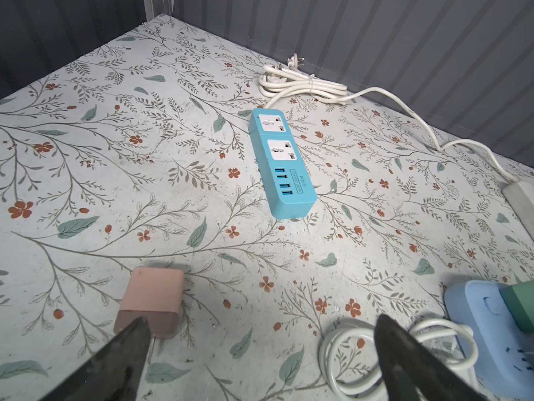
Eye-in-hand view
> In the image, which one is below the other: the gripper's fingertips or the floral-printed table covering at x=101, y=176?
The gripper's fingertips
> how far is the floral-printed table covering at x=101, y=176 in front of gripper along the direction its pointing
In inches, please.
6.8 inches
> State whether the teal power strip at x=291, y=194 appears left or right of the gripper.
Right
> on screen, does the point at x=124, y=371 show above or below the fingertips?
Below
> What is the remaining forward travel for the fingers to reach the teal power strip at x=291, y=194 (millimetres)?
170 millimetres
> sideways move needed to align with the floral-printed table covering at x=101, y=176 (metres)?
0.172 metres left
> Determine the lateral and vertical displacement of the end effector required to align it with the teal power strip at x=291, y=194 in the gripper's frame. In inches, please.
1.4 inches right, then 0.9 inches down
